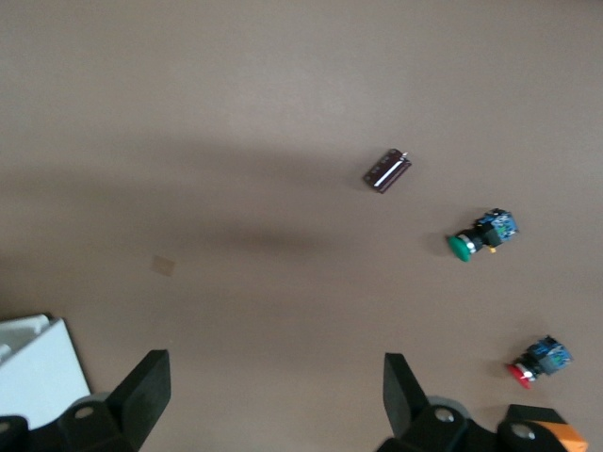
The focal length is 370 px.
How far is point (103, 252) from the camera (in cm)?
48.4
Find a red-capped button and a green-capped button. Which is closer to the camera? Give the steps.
Red-capped button: at (537, 362), depth ≈ 52.1 cm
Green-capped button: at (480, 236), depth ≈ 46.6 cm
Depths: 46.6 < 52.1
Closer to the camera: green-capped button
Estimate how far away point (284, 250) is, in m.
0.49
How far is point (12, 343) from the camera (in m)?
0.47
